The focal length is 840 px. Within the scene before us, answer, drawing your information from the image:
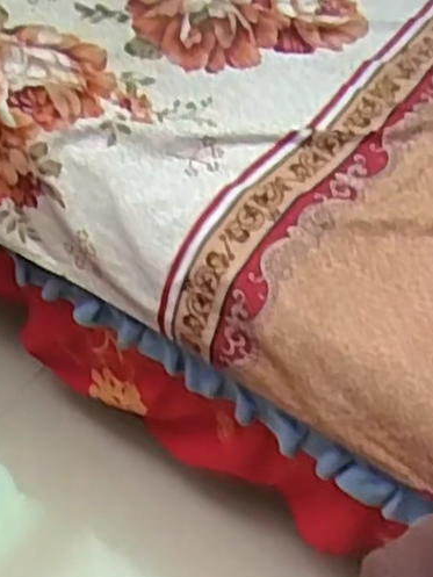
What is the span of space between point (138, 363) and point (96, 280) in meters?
0.155

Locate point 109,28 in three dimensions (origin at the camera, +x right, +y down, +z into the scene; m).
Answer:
(-0.113, -0.274, 0.882)

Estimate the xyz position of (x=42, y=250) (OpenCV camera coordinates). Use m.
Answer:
(-0.178, -0.039, 0.847)

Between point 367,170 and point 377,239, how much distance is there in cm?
8.6

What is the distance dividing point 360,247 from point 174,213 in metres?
0.173

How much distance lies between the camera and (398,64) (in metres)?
0.905

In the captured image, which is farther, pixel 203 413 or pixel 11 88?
pixel 203 413

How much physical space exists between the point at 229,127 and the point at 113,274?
0.633 feet

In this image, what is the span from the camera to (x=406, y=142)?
2.729 feet

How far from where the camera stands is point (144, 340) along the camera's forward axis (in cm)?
87.1

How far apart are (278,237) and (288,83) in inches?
7.52

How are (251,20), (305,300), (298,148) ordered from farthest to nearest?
(251,20) → (298,148) → (305,300)

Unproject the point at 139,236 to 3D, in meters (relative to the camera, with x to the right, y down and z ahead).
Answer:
(-0.072, -0.049, 0.781)

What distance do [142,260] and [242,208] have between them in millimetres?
105

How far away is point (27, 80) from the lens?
2.679 feet

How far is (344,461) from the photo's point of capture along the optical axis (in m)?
0.795

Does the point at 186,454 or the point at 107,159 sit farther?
the point at 186,454

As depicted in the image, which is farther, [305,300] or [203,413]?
[203,413]

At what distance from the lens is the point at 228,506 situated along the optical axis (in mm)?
1138

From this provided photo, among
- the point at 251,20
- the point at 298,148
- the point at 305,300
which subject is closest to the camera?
the point at 305,300

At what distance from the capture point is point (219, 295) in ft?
2.490

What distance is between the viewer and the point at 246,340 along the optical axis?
0.763m

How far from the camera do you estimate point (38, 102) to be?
31.78 inches
